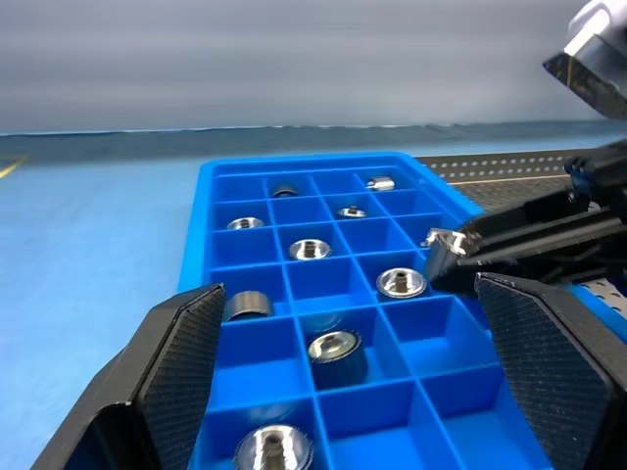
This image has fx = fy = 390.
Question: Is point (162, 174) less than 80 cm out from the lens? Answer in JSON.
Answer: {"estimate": true}

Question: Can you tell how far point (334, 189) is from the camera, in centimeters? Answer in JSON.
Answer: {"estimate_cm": 36.9}

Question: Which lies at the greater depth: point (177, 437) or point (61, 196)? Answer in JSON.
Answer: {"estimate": "point (61, 196)"}

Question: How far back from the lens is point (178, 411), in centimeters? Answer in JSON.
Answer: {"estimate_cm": 7.2}

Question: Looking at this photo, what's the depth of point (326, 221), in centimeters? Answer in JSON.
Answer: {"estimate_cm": 28.2}

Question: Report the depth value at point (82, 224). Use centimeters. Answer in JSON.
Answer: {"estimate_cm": 35.6}

